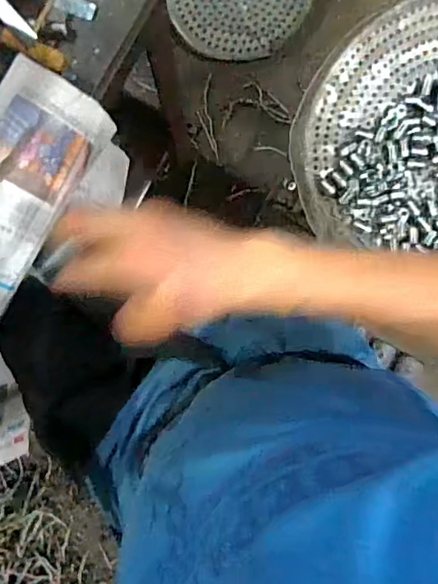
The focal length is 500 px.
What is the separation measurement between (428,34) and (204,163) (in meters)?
0.715

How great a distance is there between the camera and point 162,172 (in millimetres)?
1179

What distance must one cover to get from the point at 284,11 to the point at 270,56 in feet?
0.375

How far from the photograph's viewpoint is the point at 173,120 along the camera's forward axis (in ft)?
4.052

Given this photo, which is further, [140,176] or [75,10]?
[140,176]

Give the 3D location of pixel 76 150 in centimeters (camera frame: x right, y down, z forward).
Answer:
(-15.7, -15.5, 54.1)

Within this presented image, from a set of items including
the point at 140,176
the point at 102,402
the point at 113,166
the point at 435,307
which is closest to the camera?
the point at 435,307

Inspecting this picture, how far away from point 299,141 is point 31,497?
3.651ft

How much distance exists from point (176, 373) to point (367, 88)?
0.406 meters

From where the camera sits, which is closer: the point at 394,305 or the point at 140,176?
the point at 394,305

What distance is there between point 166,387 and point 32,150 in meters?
0.288

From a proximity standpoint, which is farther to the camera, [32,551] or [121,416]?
[32,551]

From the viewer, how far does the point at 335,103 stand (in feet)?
1.985

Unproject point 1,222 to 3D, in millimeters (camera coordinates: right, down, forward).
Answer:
(-234, -74, 523)

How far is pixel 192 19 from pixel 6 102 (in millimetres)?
893

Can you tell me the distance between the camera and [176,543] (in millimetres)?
313

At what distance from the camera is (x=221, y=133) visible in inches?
49.35

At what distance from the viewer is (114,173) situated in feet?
2.541

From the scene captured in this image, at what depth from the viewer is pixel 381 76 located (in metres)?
0.605

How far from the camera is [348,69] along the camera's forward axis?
60.0 centimetres

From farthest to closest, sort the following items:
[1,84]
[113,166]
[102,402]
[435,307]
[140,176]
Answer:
[140,176]
[113,166]
[102,402]
[1,84]
[435,307]

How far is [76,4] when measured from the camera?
1.765 feet

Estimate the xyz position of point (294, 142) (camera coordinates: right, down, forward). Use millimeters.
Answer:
(89, -179, 601)
